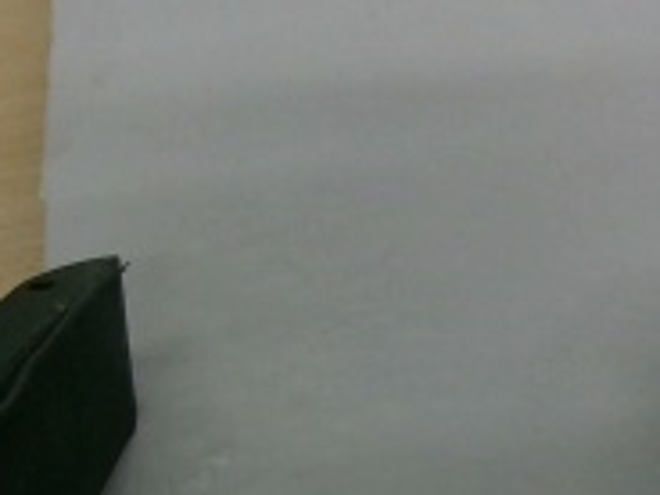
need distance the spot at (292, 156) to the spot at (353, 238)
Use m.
0.03 m
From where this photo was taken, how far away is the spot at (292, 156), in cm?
13 cm
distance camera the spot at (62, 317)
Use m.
0.08 m
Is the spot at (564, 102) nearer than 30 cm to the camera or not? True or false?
true
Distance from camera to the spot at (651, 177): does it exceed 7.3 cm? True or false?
true
